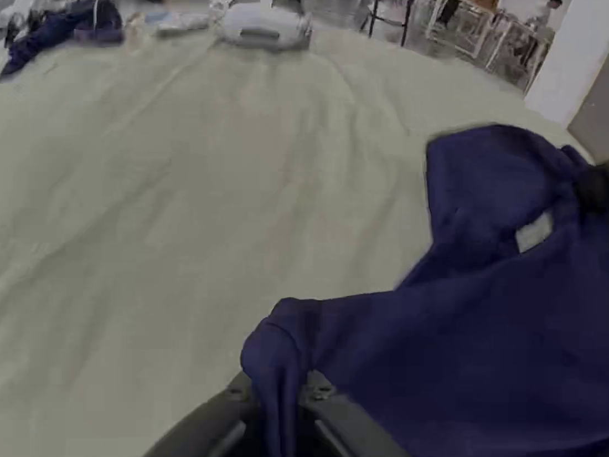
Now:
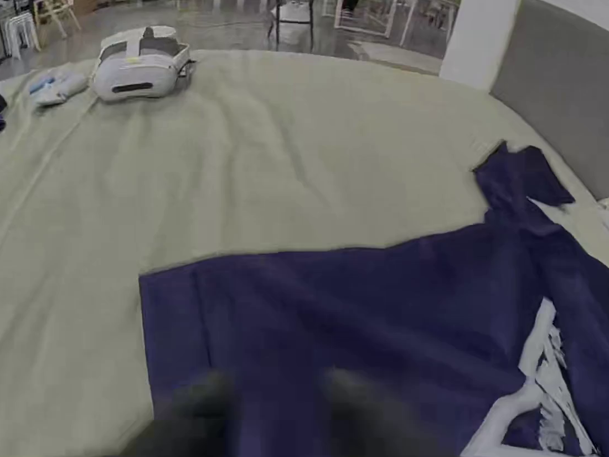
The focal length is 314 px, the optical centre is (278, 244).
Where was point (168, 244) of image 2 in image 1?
[300, 163]
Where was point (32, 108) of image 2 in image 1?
[152, 32]
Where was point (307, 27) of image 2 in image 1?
[401, 30]
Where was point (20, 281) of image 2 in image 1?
[141, 161]
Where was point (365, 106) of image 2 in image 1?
[464, 106]
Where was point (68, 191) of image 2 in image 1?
[198, 101]
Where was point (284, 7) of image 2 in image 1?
[382, 5]
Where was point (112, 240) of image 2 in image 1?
[245, 148]
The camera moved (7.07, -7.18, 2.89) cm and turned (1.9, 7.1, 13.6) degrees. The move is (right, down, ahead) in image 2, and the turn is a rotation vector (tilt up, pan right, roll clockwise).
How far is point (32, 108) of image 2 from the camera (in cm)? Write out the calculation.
In image 1: (152, 32)
Lens distortion: too large to triangulate
Depth by eye ≈ 48.8 cm
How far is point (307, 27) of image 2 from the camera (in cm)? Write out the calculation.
In image 1: (401, 30)
Lens distortion: too large to triangulate
Depth by eye ≈ 239.2 cm
